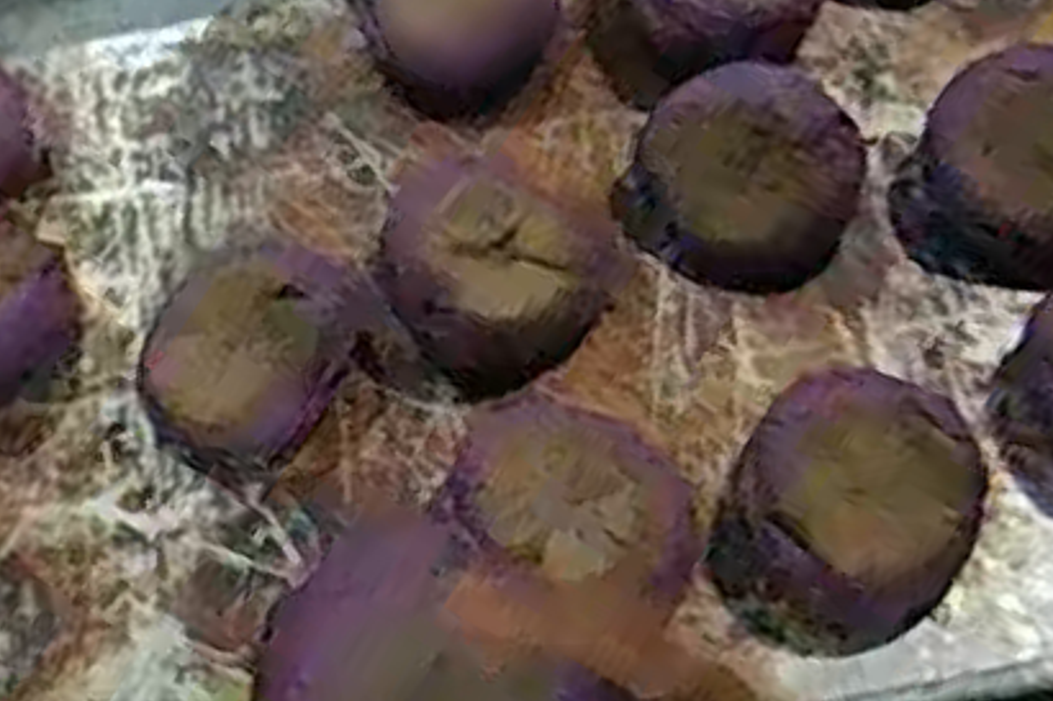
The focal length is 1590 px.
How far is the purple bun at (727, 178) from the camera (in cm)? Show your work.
Opposite edges: (618, 183), (864, 183)
Real span ≈ 9.6 cm
Span in the image = 864 − 618 = 246 px
Depth = focal length × real span / span in the image = 1590 × 9.6 / 246 = 62.0 cm
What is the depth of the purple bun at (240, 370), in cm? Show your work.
Opposite edges: (314, 250), (196, 464)
Real span ≈ 9.4 cm
Span in the image = √((314 − 196)² + (464 − 250)²) = 244 px
Depth = focal length × real span / span in the image = 1590 × 9.4 / 244 = 61.3 cm
